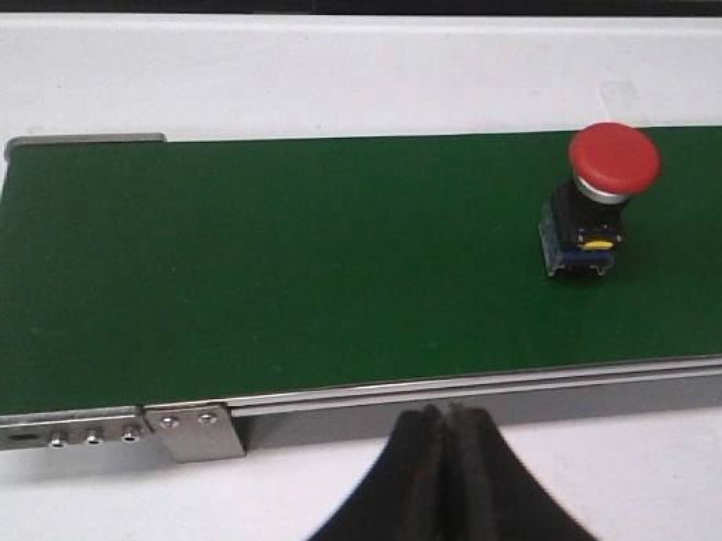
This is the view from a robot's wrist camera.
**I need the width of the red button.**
Roughly 0.036m.

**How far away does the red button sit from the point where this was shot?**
Roughly 0.281m.

